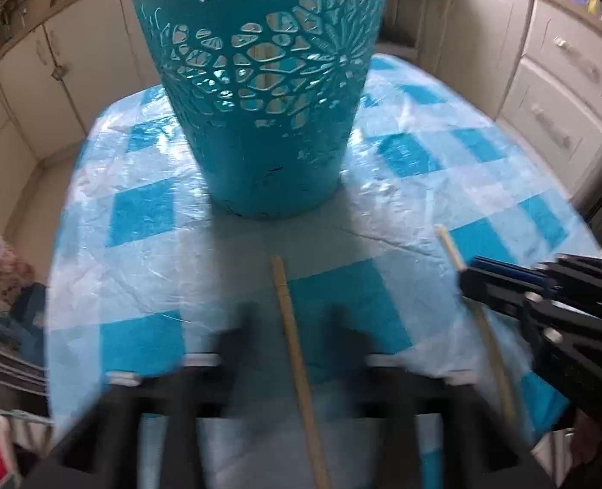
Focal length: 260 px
Operator: Under 20 cm from the camera, the teal cutout basket at column 264, row 93?
Robot: yes
Operator: How far does the surface at column 148, row 196 lie from the point of view of this shot, in cm? Round it.
Robot: 17
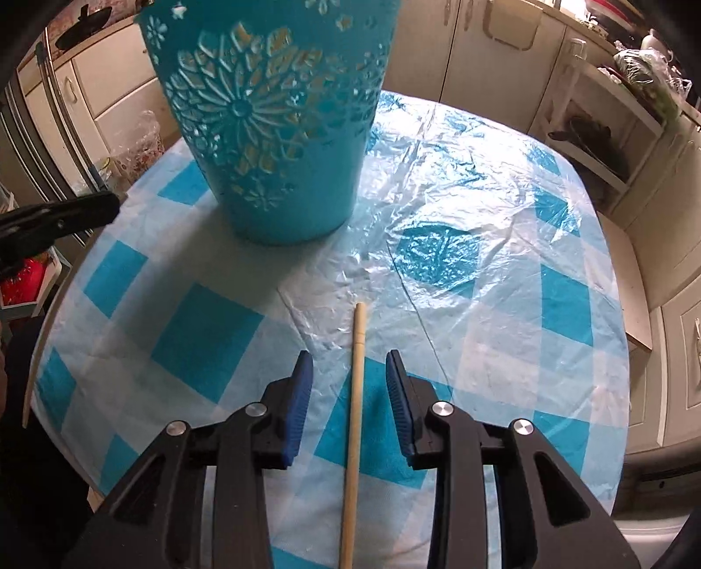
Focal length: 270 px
Operator: Under 7.1 cm from the camera, the surface at column 129, row 237?
Robot: no
Operator: How far does the blue-and-white checked cloth at column 504, row 245 lie from the point of view of this shot, in cm? Round it.
Robot: 18
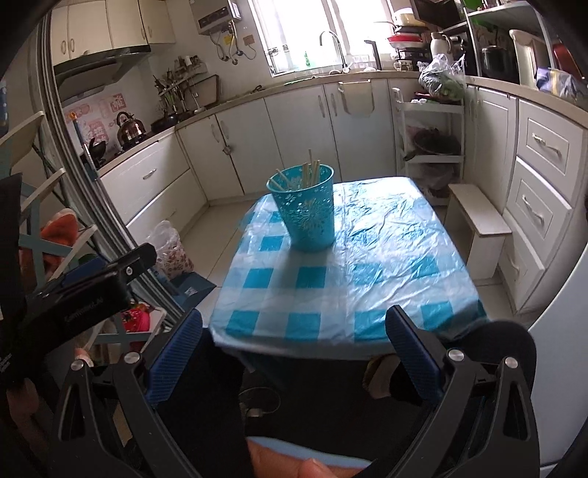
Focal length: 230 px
Operator: Under 70 cm from the camera, the surface at column 243, row 86?
Robot: no
Operator: How far does the surface at column 475, row 161 lie from the point of view of this shot, in cm? Round it.
Robot: 79
